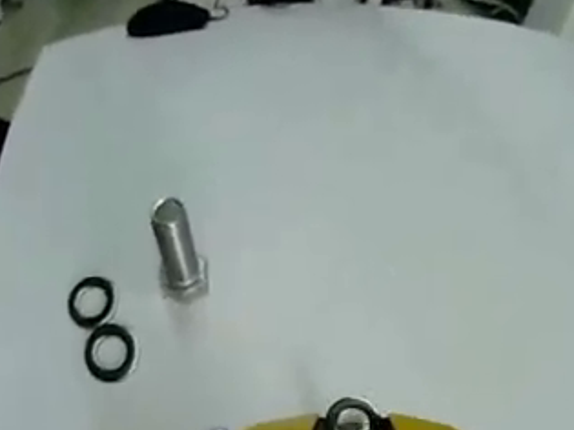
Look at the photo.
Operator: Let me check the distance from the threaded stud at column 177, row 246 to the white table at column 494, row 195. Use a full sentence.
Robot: In the real scene, the threaded stud at column 177, row 246 and the white table at column 494, row 195 are separated by 26.8 cm, point to point.
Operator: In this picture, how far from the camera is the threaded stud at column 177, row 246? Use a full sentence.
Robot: The distance from the camera to the threaded stud at column 177, row 246 comes out to 19.3 cm.
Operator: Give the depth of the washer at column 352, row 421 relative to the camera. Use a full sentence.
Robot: The z-distance from the camera to the washer at column 352, row 421 is 11.2 cm.
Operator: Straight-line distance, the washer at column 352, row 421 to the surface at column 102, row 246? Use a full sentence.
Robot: The 3D distance between the washer at column 352, row 421 and the surface at column 102, row 246 comes to 20.6 cm.
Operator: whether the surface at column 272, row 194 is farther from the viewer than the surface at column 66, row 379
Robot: yes
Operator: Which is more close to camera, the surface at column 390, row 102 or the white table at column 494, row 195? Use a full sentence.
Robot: Between the surface at column 390, row 102 and the white table at column 494, row 195, the lens is nearest to the white table at column 494, row 195.
